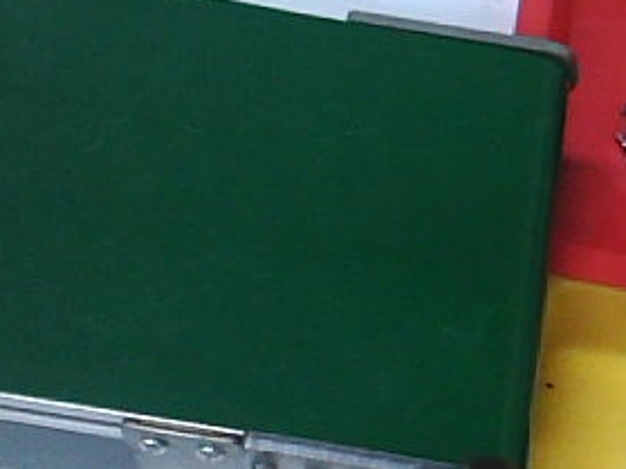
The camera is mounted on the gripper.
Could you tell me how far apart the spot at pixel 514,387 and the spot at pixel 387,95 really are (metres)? 0.108 m
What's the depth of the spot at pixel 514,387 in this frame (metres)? 0.309 m
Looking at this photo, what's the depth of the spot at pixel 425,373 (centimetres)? 31.2 cm
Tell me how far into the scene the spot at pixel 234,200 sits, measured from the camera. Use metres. 0.342 m
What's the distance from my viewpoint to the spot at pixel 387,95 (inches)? 14.2 in
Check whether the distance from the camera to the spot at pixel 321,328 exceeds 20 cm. yes
